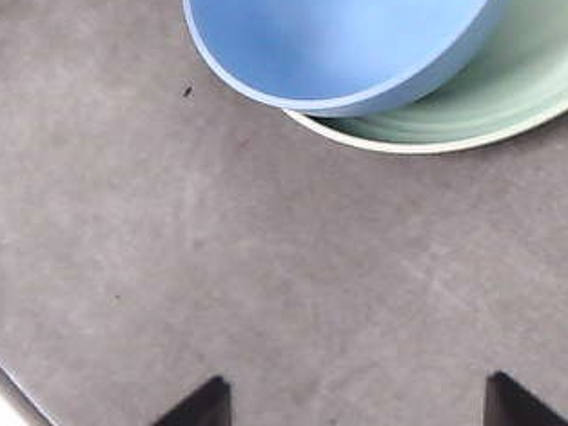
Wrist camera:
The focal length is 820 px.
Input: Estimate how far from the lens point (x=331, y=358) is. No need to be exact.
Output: 13 in
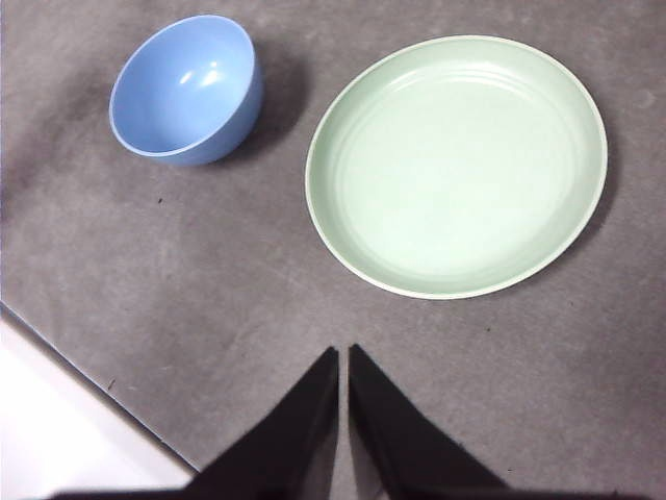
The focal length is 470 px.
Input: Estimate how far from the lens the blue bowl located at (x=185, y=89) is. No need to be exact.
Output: 17 in
